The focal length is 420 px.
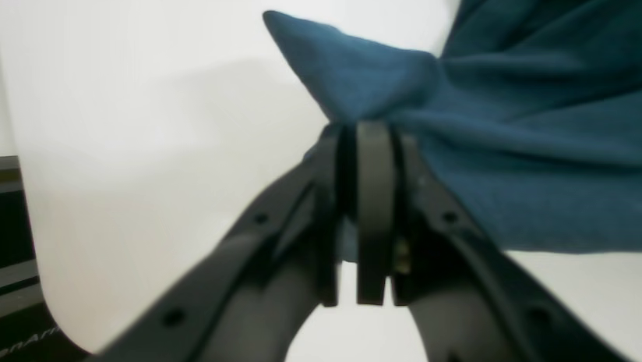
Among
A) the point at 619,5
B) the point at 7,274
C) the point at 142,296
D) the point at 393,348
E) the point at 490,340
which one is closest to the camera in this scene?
the point at 490,340

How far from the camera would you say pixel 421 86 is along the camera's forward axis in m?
0.155

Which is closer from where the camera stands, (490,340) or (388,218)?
(490,340)

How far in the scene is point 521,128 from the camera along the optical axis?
0.490 feet

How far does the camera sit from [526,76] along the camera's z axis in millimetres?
153

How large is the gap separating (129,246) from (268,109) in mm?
135

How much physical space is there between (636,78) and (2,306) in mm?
1018

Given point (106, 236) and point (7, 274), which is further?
point (7, 274)

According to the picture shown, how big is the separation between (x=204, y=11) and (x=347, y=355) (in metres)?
0.200

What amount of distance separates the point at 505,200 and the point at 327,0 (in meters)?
0.125

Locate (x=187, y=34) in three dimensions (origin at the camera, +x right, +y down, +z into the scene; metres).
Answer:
(-0.074, -0.082, 0.246)

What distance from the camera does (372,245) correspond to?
94 mm

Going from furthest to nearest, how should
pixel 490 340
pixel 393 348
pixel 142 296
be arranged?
pixel 142 296 > pixel 393 348 > pixel 490 340

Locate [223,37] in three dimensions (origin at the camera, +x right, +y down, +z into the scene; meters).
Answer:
(-0.052, -0.078, 0.235)

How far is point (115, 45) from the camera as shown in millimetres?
268

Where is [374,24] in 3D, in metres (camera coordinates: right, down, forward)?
(0.025, -0.072, 0.192)

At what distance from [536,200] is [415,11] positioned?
0.095 meters

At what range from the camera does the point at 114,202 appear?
28.3cm

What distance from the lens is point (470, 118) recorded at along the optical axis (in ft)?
0.501

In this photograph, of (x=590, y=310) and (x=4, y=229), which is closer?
(x=590, y=310)

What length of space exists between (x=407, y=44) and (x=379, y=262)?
0.124 meters

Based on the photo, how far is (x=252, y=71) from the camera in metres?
0.229

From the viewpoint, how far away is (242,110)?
0.235 meters
